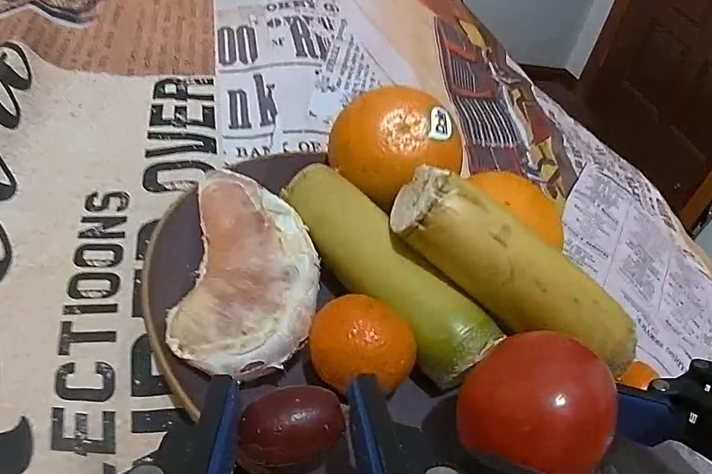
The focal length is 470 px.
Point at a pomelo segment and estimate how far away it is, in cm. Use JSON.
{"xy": [244, 282], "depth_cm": 16.7}
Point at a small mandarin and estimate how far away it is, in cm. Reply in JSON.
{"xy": [363, 341], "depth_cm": 14.9}
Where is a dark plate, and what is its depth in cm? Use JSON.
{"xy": [164, 264], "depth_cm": 17.3}
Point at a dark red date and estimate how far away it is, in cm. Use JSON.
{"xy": [289, 428], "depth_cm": 11.3}
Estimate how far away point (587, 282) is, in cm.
15.6
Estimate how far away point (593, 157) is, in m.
0.325
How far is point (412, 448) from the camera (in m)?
0.088
